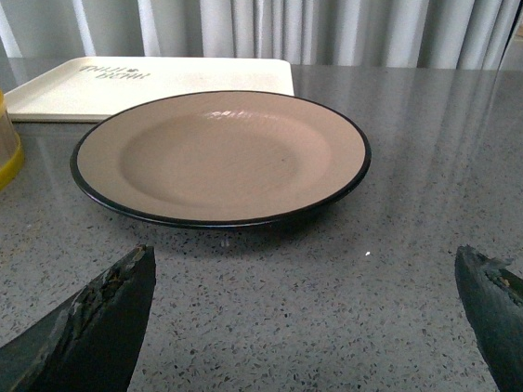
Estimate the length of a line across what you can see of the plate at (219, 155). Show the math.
Physical span ≈ 21.2 cm
Opposite edges: (71, 159), (370, 159)
Apparent span = 370 - 71 = 299 px
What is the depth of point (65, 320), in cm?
6.9
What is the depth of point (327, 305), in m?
0.212
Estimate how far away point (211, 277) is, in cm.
22.9
